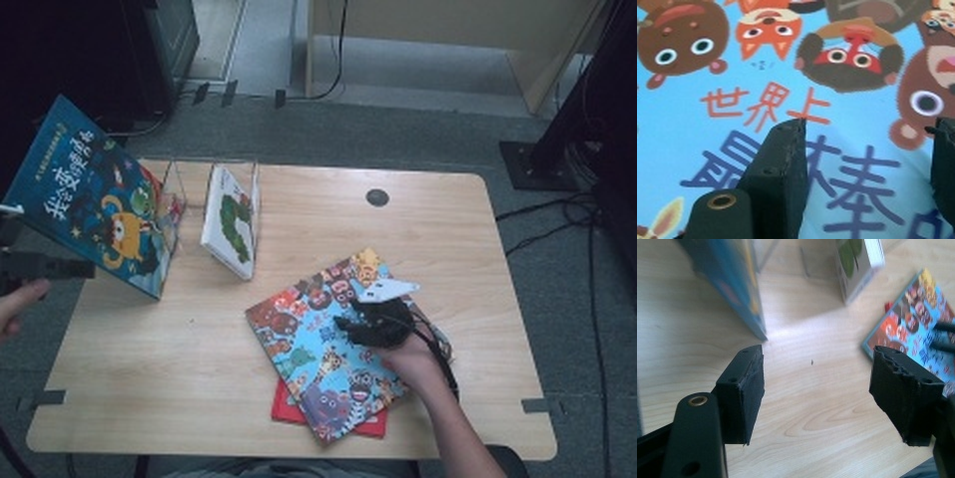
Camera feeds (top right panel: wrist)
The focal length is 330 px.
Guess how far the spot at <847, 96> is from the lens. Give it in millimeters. 127
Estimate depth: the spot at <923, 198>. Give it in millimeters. 101
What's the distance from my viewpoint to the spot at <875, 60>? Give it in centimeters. 13
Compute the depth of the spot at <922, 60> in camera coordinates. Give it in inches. 5
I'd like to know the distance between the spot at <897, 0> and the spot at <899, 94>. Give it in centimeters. 5
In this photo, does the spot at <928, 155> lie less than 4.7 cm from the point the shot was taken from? no
